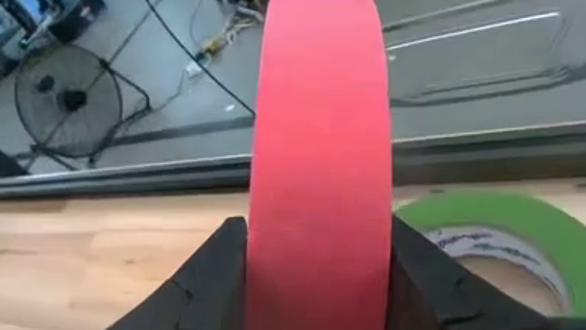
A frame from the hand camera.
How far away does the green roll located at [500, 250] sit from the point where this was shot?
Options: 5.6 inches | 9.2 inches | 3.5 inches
9.2 inches
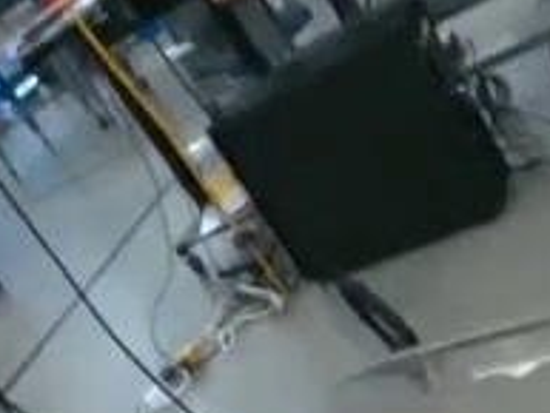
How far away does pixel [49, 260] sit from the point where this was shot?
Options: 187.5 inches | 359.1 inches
187.5 inches
